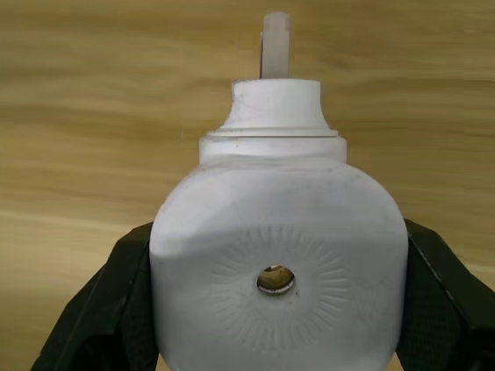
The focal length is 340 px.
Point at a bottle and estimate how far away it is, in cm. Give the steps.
Pixel: (278, 245)
Edge pixels: (151, 239), (406, 239)
Size in pixels = 406 - 151 = 255 px
True size ≈ 5.6 cm
Distance = focal length · true size / size in pixels = 340 · 5.6 / 255 = 7.5 cm
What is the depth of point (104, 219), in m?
0.182
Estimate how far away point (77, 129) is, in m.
0.181
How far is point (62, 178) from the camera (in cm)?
18.5
